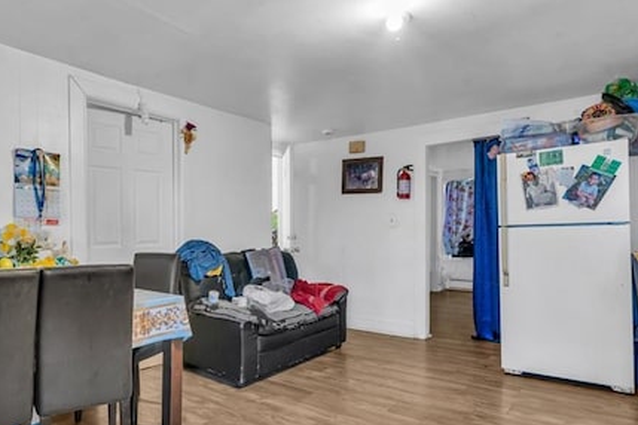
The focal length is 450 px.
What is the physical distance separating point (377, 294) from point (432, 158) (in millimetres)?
3271

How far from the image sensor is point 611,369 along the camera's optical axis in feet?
10.9

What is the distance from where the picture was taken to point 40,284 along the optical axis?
5.10ft

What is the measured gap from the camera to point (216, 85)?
11.6 feet

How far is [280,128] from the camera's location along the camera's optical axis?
5043 mm

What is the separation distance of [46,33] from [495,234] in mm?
4257

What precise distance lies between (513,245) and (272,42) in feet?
7.84

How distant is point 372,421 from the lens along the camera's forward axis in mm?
2625

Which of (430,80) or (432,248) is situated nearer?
(430,80)

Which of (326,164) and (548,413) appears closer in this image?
(548,413)

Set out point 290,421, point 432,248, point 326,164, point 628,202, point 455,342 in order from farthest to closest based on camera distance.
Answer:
point 432,248 > point 326,164 > point 455,342 > point 628,202 > point 290,421

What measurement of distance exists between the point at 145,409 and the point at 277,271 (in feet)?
6.21

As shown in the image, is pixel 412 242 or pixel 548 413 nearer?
pixel 548 413

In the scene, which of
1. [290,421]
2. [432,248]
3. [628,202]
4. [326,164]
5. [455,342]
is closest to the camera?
[290,421]

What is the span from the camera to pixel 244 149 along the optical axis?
15.0 ft

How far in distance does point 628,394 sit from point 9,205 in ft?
14.0

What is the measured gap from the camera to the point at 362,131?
5213mm

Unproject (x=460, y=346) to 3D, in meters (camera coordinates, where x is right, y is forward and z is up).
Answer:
(1.35, 4.53, -1.32)

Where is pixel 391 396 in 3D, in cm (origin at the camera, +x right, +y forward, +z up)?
(48, 306, -125)

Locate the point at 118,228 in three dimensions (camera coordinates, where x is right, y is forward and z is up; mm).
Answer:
(-1588, 3345, -122)

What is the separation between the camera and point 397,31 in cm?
266

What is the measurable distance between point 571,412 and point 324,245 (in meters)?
3.13

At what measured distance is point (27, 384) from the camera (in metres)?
1.51
